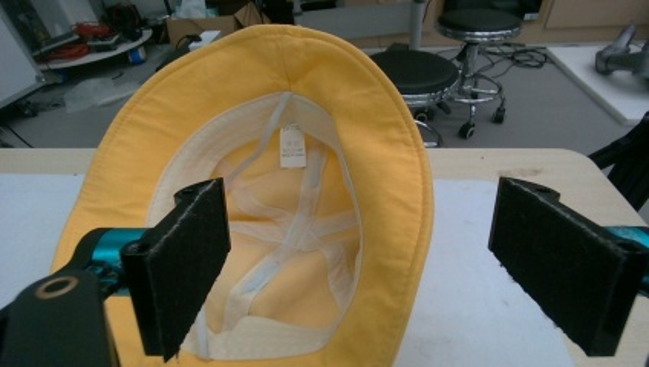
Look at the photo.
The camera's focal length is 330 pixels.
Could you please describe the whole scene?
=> A yellow hat is propped up on a table with its pale-lined inside facing the camera, and a white sheet covers part of the tabletop. Two black gripper fingers reach in from the left and right. Behind the table is a cluttered room with a grey floor, round black stools and assorted equipment and cables.
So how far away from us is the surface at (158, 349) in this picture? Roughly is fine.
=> 7 cm
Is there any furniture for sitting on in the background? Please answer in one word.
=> Yes
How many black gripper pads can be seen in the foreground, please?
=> There are two black gripper pads in the foreground.
